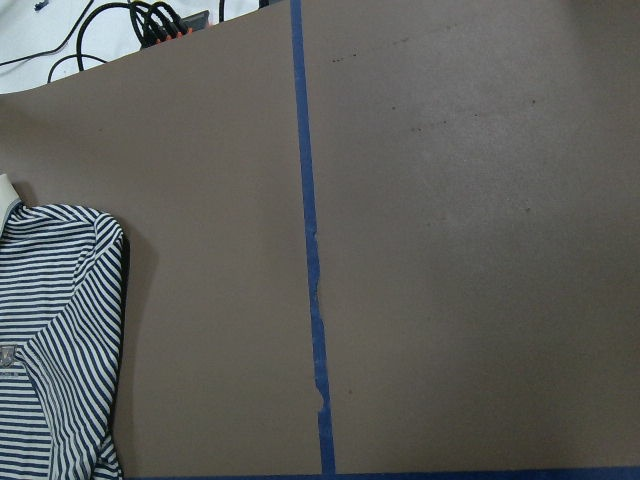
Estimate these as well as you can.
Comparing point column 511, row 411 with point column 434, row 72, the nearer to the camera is point column 511, row 411.
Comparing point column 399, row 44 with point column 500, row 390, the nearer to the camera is point column 500, row 390.
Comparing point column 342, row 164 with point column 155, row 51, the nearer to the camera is point column 342, row 164.
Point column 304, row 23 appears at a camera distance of forty-one centimetres.
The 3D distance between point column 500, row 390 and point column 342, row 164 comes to twenty centimetres.
